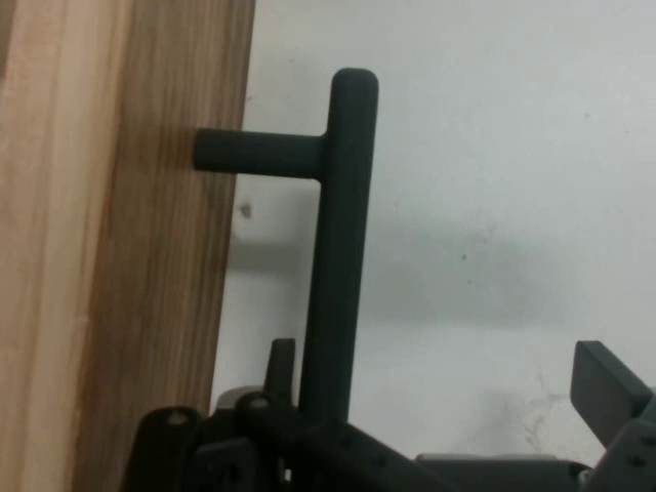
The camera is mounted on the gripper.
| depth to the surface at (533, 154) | 25.5 cm |
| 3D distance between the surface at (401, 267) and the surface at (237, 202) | 7.5 cm |
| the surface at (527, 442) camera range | 24.3 cm |
